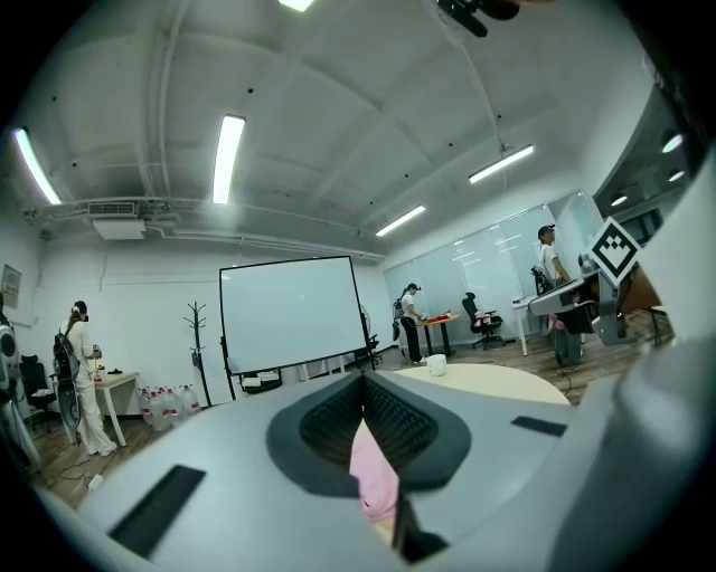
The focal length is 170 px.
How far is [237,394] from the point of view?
2.03m

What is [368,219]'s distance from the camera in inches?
160.24

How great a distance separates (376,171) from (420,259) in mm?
2398

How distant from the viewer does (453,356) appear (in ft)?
9.27

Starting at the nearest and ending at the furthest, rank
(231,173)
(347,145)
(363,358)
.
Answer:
(231,173)
(347,145)
(363,358)

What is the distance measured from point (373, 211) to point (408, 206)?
963 millimetres

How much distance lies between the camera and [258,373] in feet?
6.94

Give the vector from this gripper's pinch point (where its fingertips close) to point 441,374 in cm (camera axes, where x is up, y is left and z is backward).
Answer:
(-37.5, -40.6, -62.6)

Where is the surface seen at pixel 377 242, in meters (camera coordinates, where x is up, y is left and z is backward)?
(1.468, -0.621, -5.233)

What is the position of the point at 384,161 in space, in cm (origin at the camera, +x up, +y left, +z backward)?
(238.9, -48.9, -268.7)

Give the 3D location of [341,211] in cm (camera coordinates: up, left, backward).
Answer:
(194.1, 40.7, -398.8)

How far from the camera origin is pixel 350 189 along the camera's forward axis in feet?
10.81

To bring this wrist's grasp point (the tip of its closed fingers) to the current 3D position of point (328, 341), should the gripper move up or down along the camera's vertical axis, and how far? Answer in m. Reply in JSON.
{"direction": "down", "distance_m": 0.396}

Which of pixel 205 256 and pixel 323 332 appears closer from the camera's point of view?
pixel 323 332

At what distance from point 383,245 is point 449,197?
7.649ft

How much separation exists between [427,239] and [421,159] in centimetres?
194.8

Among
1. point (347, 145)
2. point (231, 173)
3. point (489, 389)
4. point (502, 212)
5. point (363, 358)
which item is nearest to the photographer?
point (489, 389)

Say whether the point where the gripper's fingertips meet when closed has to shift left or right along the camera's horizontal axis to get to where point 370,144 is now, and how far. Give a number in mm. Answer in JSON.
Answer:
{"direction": "right", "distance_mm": 205}

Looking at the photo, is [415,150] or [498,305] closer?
[415,150]

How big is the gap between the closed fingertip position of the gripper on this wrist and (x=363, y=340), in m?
1.44

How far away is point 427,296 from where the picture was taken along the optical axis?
4.10m

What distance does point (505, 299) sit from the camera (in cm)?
279.2

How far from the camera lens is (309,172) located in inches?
103.43

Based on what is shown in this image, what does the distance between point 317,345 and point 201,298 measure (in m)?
2.43

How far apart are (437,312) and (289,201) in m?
4.26

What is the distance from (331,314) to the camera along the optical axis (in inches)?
57.10

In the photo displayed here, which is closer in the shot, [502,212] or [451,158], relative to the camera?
[451,158]
